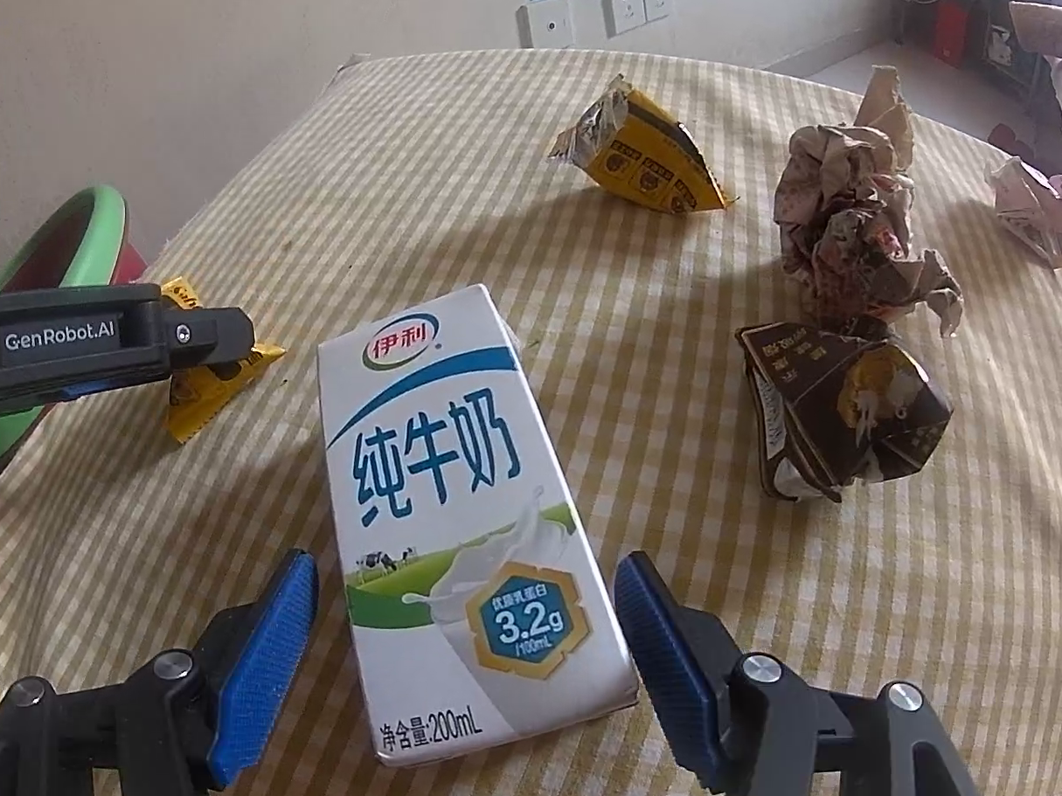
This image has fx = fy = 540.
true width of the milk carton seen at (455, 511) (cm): 5.1
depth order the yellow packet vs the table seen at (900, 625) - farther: yellow packet
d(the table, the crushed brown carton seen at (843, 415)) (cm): 6.4
